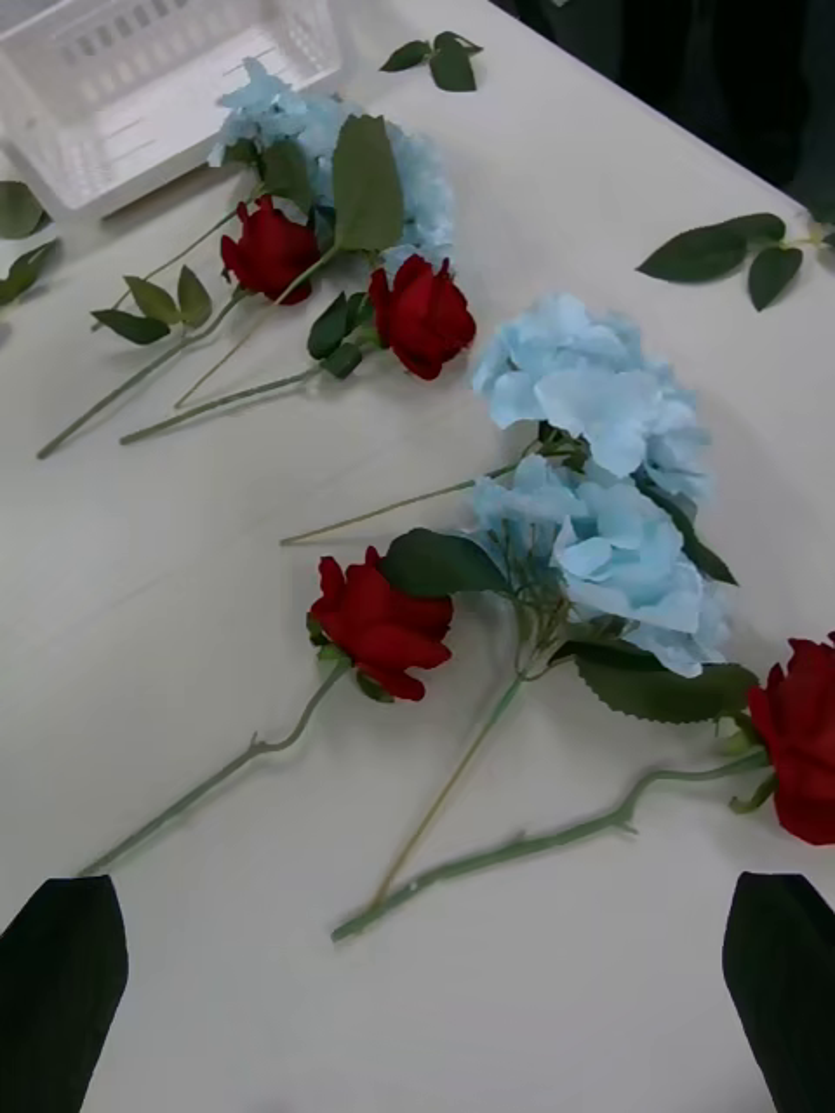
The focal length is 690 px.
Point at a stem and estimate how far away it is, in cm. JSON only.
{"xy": [625, 813], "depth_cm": 35.8}
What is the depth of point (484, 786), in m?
0.38
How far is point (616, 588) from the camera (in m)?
0.33
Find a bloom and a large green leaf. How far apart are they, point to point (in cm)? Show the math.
Bloom: at (383, 632), depth ≈ 37.0 cm
Large green leaf: at (416, 562), depth ≈ 37.1 cm
Offset in the image plane ≈ 4.2 cm
Depth offset = 37.1 - 37.0 = 0.1 cm
Distance = √(offset in the image plane² + depth offset²) = √(4.2² + 0.1²) = 4.2 cm
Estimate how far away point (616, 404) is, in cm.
34.0
